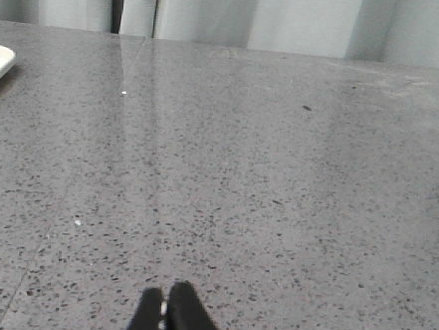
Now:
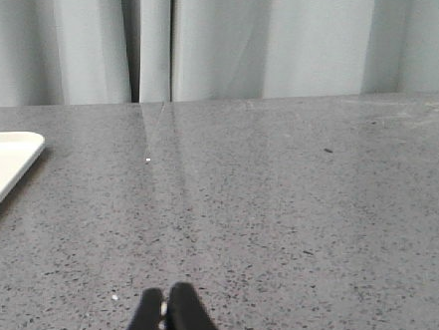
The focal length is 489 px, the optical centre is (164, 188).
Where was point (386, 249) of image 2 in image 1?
[354, 208]
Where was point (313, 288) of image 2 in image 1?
[279, 236]
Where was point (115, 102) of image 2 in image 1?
[94, 29]
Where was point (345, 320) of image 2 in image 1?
[308, 269]
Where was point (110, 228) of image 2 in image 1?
[79, 155]
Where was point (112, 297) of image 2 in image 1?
[75, 222]
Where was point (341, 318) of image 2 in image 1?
[304, 267]
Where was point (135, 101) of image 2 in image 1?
[115, 31]
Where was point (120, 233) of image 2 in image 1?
[89, 161]
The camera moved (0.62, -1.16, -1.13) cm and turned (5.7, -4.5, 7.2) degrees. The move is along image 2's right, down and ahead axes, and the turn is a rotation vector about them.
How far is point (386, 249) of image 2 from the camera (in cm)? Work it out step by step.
Match in image 1: (354, 208)
Lens distortion: small
With the camera's turn undone = (354, 208) rotated by (-5.7, 4.5, -7.2) degrees = (405, 231)
Shift in x = 405 - 386 = 19 px
Pixels from centre = 405 - 164 = 241 px
Depth = (focal length · move right - pixels from centre · move ahead) / shift = (489 · 0.62 - 241 · (-1.13)) / 19 = (303.18 - (-272.33)) / 19 = 575.51 / 19 = 30.3 cm
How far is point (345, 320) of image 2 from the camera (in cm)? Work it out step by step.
Match in image 1: (308, 269)
Lens distortion: small
With the camera's turn undone = (308, 269) rotated by (-5.7, 4.5, -7.2) degrees = (367, 301)
Shift in x = 367 - 345 = 22 px
Pixels from centre = 367 - 164 = 203 px
Depth = (focal length · move right - pixels from centre · move ahead) / shift = (489 · 0.62 - 203 · (-1.13)) / 22 = (303.18 - (-229.39)) / 22 = 532.57 / 22 = 24.2 cm
